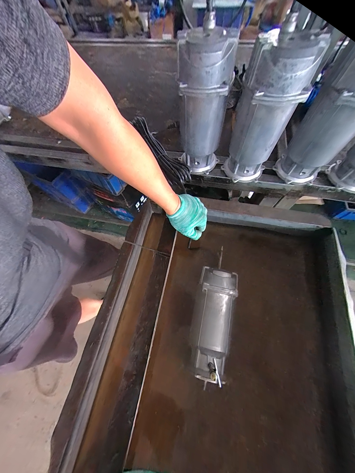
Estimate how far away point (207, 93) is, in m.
0.386
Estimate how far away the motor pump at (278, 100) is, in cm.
41.5
